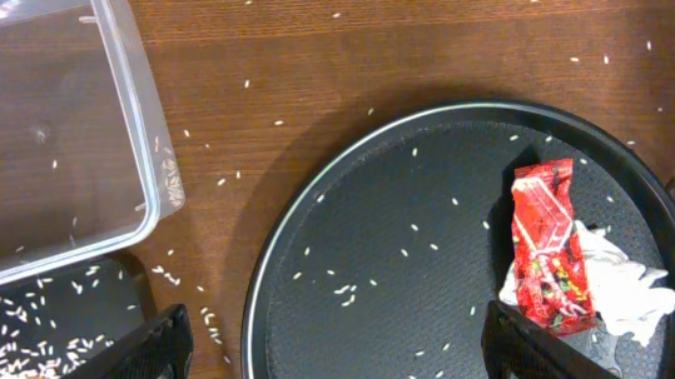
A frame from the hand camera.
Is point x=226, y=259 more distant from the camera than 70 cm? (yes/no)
no
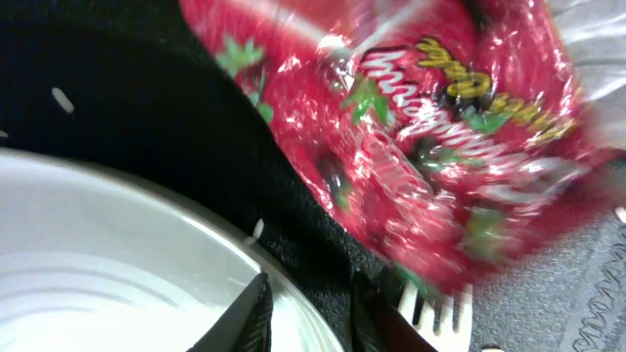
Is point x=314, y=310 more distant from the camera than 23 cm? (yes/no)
no
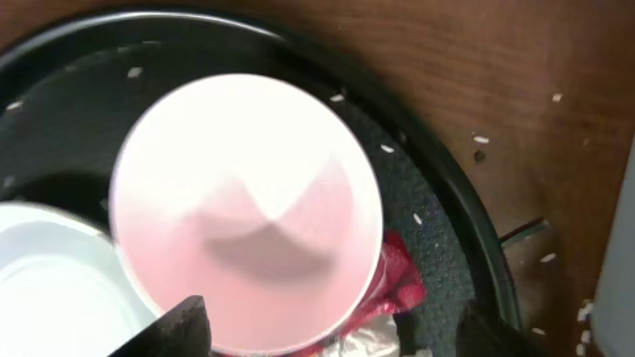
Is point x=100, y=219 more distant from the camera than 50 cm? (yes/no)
no
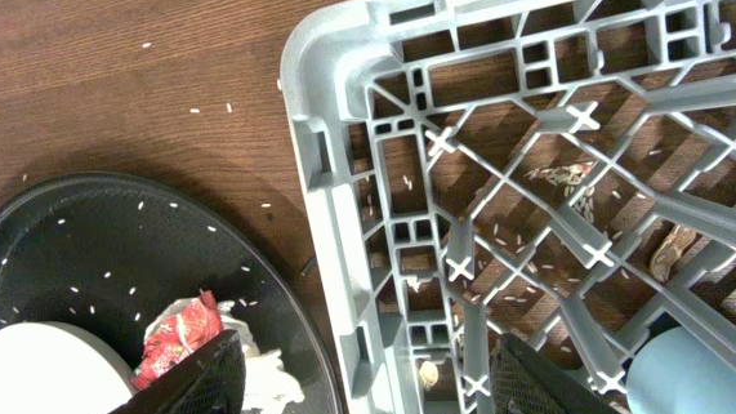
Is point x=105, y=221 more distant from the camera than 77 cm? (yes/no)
no
